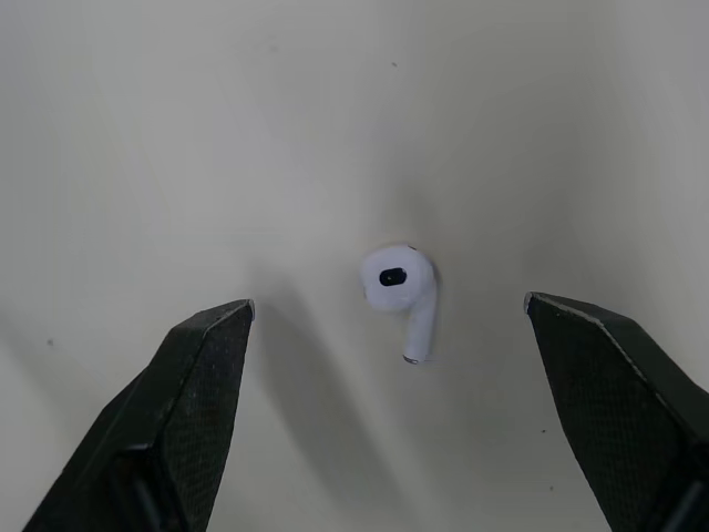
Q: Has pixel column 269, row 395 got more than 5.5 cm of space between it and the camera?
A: yes
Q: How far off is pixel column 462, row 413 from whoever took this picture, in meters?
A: Roughly 0.115 m from the viewpoint.
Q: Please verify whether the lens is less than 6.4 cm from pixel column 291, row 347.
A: no
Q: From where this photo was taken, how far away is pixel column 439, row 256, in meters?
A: Pixel column 439, row 256 sits about 0.103 m away.
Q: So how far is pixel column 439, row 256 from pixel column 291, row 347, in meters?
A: Estimated: 0.044 m.
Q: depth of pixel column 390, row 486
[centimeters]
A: 12.4 cm, roughly.
